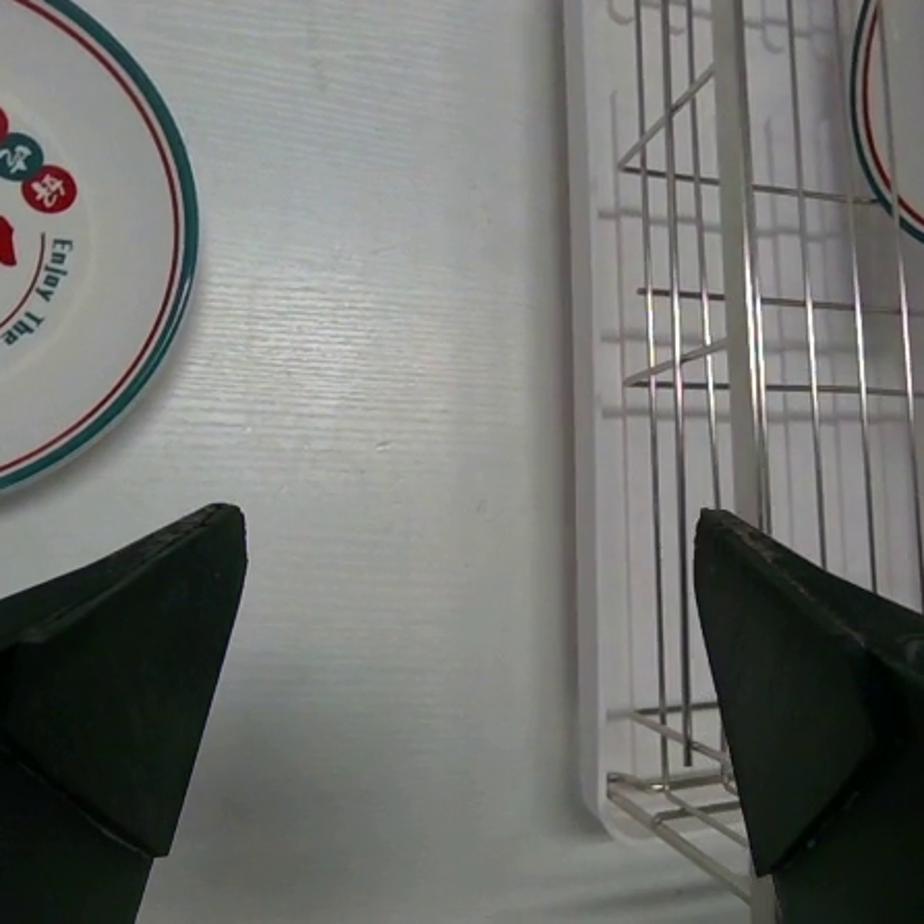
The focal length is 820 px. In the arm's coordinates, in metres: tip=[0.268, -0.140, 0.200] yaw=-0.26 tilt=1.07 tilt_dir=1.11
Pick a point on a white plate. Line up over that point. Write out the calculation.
White plate: pixel (23, 199)
Where the gripper would land: (326, 542)
Error right in the image ≈ -0.115 m
Error up in the image ≈ 0.125 m
Image right, in the arm's axes = (cos(yaw), sin(yaw)) = (cos(-0.26), sin(-0.26)) = (0.966, -0.257)
Image up, in the arm's axes = (-sin(yaw), cos(yaw)) = (0.257, 0.966)
Move = error right · image right + error up · image up = -0.115 · (0.966, -0.257) + 0.125 · (0.257, 0.966) = (-0.079, 0.150) m
Goal = tip + move = (0.268, -0.140) + (-0.079, 0.150) = (0.189, 0.010) m
Length of the move = √((-0.079)² + 0.150²) = 0.170 m
Lined up already (within 0.02 m)? 0.170 ≥ 0.02, so no
